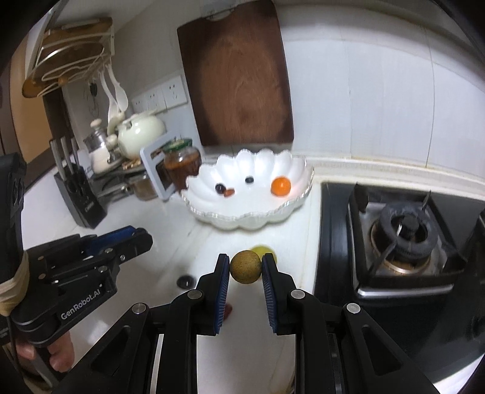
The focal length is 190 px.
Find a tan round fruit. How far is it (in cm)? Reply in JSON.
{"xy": [245, 267], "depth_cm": 11.3}
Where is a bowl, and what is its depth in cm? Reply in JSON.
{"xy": [251, 207], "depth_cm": 40.3}
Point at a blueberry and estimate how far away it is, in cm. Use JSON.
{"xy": [219, 188], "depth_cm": 44.8}
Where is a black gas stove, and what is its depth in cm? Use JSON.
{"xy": [396, 244], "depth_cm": 19.6}
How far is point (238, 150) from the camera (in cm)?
53.4
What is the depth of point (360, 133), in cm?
37.8
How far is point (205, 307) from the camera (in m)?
0.073
